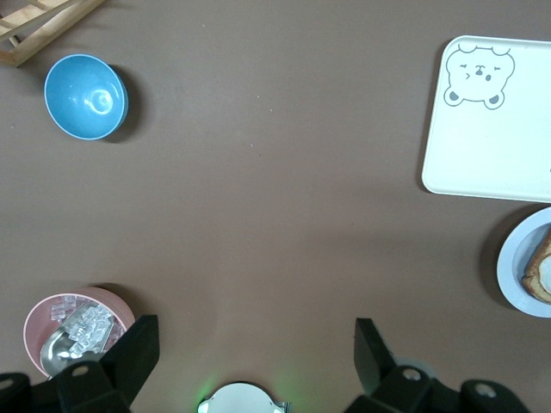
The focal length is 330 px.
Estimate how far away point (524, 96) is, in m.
0.570
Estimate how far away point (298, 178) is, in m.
0.615
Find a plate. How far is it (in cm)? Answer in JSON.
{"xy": [525, 238], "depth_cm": 60.7}
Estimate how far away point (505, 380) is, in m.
0.693
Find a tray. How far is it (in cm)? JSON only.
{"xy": [488, 144], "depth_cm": 58.9}
